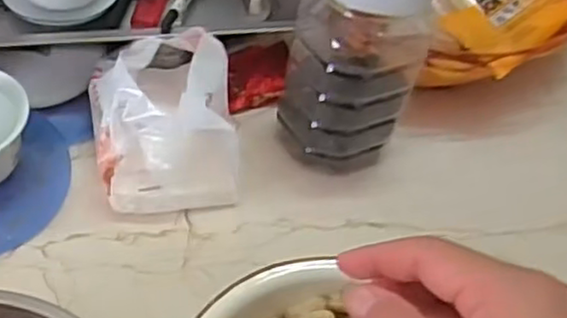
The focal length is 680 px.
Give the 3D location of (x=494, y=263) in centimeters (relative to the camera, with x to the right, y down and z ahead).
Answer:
(7.2, 3.8, 25.8)

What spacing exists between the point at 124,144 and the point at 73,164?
0.201 ft

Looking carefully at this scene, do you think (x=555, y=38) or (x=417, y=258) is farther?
(x=555, y=38)

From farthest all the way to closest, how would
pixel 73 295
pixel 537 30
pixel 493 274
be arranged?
pixel 537 30, pixel 73 295, pixel 493 274

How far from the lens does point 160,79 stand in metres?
0.530

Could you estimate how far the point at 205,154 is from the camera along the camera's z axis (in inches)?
18.26

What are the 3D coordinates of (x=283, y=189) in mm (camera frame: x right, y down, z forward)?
(-2, 23, 505)

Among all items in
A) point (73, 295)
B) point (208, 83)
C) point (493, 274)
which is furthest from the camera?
point (208, 83)

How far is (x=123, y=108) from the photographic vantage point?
454 millimetres

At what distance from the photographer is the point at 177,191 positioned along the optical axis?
0.467 metres

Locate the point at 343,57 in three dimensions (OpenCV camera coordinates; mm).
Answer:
(35, -63, 464)

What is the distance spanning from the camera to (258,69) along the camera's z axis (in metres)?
0.579

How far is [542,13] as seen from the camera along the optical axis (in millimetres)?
564

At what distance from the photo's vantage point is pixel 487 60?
1.803 feet

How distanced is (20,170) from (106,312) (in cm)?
13.5

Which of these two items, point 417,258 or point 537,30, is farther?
point 537,30

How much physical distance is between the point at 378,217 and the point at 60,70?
0.930ft

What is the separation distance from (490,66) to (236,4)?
0.679ft

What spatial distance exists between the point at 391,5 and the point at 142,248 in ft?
0.712

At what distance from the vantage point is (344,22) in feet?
1.523

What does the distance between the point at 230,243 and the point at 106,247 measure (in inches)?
3.38

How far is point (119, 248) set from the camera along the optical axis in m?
0.450
